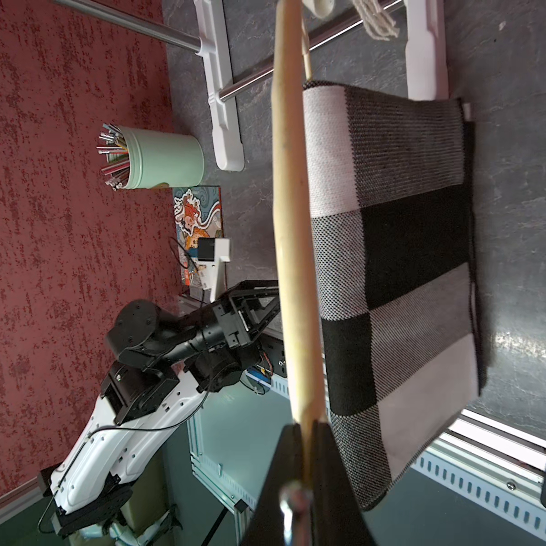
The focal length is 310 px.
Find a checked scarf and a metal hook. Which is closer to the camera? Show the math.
Checked scarf: pixel (391, 236), depth: about 25.4 cm
Metal hook: pixel (292, 496), depth: about 6.9 cm
Depths: 6.9 < 25.4
Answer: metal hook
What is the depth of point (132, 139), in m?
0.560
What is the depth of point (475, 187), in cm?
36.2
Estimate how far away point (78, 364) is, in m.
0.693
